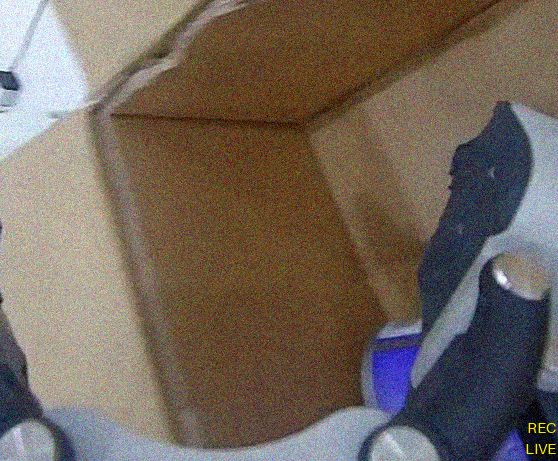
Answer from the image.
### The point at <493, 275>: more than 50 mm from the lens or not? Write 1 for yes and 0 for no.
1

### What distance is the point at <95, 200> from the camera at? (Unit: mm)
around 208 mm

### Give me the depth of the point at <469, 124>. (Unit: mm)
around 264 mm

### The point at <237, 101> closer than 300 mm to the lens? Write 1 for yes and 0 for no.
1

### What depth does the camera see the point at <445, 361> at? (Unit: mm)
around 79 mm

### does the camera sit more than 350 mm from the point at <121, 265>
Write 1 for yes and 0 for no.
0

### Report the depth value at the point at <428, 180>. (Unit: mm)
around 283 mm

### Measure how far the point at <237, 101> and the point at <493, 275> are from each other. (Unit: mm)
around 191 mm

